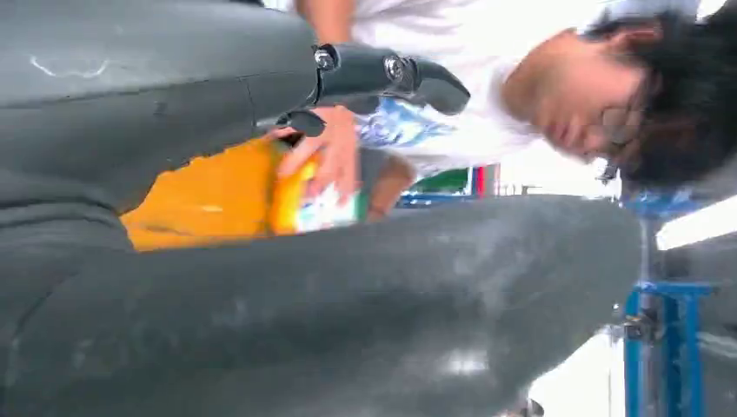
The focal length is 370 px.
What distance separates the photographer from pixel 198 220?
0.412 meters
